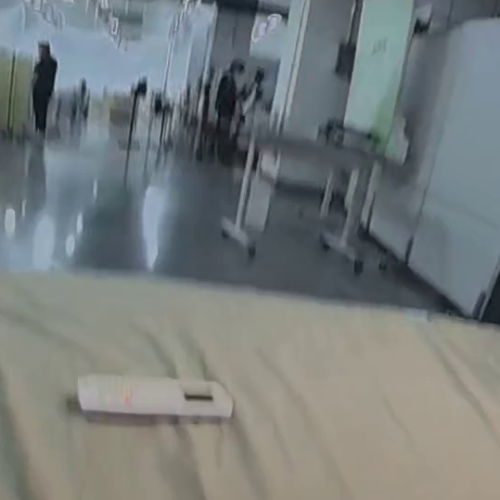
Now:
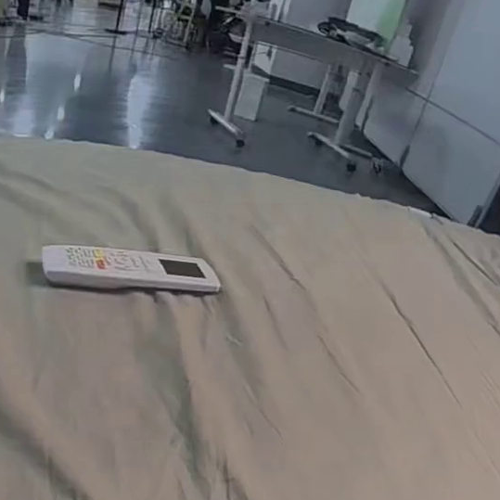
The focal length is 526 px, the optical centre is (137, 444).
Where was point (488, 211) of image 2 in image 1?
[491, 294]
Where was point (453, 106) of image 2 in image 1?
[449, 195]
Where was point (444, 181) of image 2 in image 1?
[448, 269]
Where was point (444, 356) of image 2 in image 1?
[435, 455]
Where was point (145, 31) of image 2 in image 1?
[156, 142]
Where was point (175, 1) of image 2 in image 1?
[183, 111]
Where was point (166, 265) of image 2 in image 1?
[185, 394]
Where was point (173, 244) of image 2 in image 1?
[191, 372]
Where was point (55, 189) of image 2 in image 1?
[84, 324]
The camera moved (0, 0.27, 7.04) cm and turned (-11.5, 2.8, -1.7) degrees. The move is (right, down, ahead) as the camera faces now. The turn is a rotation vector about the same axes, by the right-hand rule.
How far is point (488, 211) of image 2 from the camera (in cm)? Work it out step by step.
Same point in image 1: (491, 294)
Lens distortion: too large to triangulate
Depth ~ 214.1 cm
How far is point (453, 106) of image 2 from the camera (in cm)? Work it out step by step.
Same point in image 1: (449, 195)
Lens distortion: too large to triangulate
Depth ~ 232.9 cm
